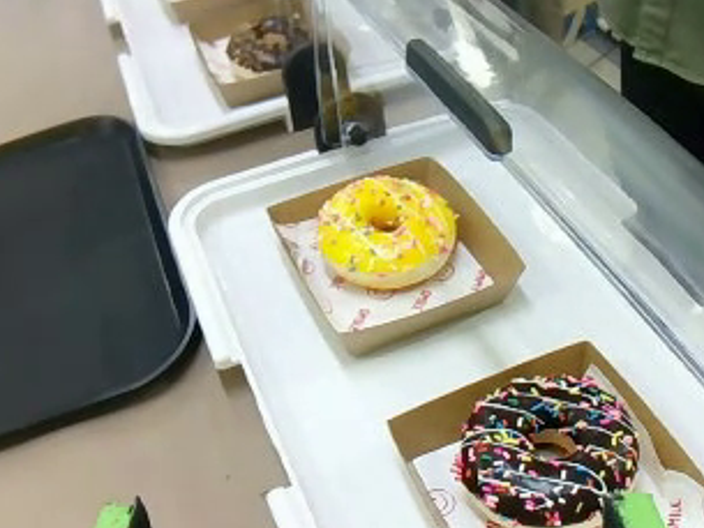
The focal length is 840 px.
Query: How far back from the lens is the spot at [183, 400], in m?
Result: approximately 0.512 m
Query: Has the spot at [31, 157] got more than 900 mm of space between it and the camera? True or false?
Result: false
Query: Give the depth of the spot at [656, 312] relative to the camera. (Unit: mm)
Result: approximately 283 mm
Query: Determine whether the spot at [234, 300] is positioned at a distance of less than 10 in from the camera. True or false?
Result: false
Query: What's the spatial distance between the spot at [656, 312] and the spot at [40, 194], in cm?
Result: approximately 56.0 cm
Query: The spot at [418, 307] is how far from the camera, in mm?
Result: approximately 537 mm
